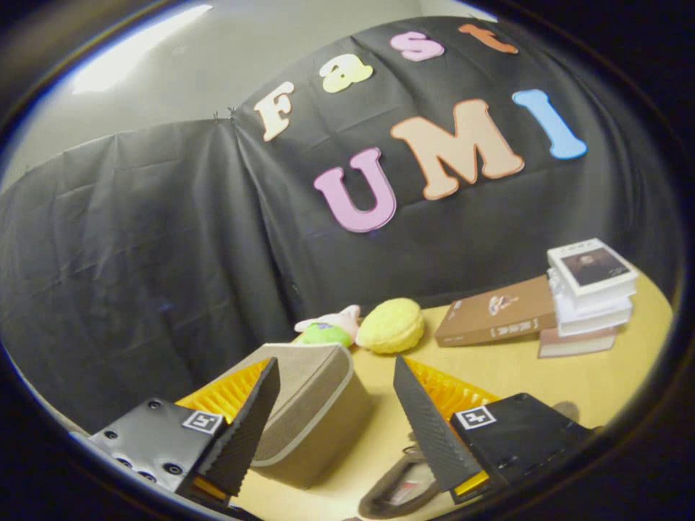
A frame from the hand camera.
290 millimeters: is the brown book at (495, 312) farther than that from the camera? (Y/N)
Y
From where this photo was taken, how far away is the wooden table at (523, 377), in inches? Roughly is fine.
I'd estimate 11 inches.
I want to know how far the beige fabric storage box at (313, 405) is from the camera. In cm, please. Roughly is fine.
26 centimeters from the camera.
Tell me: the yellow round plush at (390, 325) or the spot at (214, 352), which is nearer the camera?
The yellow round plush at (390, 325), by the look of it.
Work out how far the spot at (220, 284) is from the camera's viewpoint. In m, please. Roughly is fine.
Around 0.89 meters.
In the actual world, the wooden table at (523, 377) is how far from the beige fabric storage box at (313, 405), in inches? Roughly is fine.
Approximately 14 inches.
